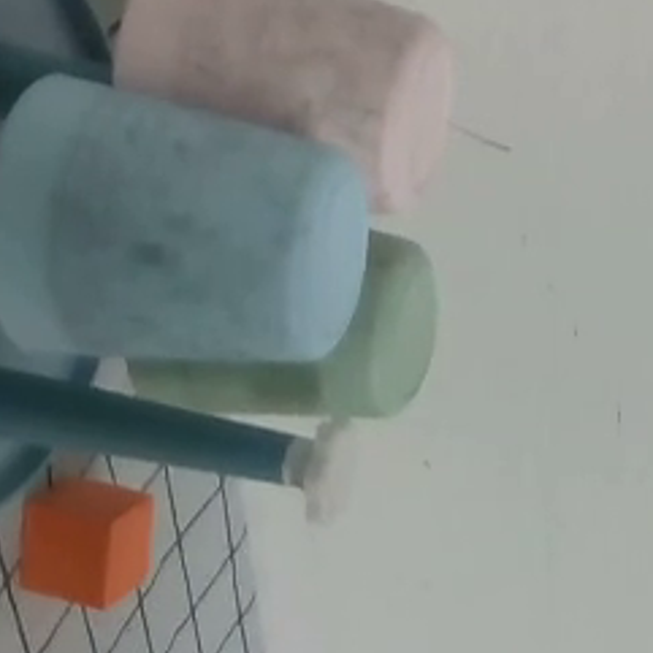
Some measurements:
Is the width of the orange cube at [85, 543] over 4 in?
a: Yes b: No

b

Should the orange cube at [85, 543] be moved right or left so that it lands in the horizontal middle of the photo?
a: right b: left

a

